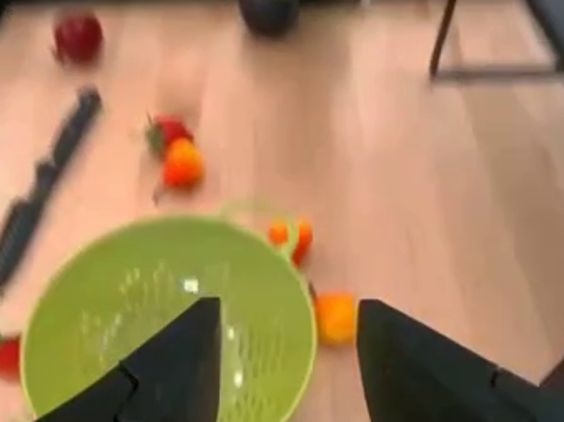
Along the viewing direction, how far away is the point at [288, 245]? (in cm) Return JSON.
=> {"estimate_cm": 36.7}
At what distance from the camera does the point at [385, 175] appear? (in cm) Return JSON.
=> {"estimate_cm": 44.2}
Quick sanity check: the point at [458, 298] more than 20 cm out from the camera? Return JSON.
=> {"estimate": true}
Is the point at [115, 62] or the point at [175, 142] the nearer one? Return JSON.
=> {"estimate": "point at [175, 142]"}
